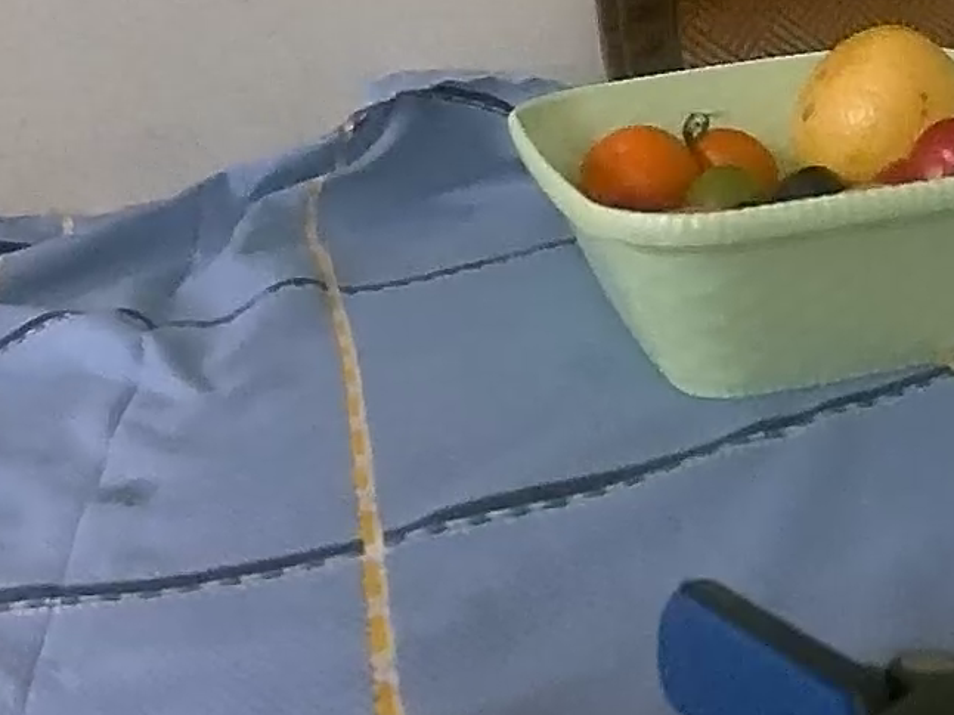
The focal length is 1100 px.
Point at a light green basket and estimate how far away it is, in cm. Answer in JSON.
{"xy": [920, 272], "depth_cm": 23.3}
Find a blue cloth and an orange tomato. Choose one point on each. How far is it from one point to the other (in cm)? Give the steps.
Blue cloth: pixel (92, 426), depth: about 31.7 cm
Orange tomato: pixel (641, 166), depth: about 33.9 cm
Offset in the image plane: about 18.7 cm
Depth offset = 33.9 - 31.7 = 2.2 cm
Total distance = sqrt(offset in the image plane^2 + depth offset^2) = sqrt(18.7^2 + 2.2^2) = 18.8 cm
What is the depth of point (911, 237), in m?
0.227
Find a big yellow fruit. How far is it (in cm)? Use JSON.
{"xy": [879, 84], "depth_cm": 30.9}
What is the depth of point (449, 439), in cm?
26.8
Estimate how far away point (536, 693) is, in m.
0.182
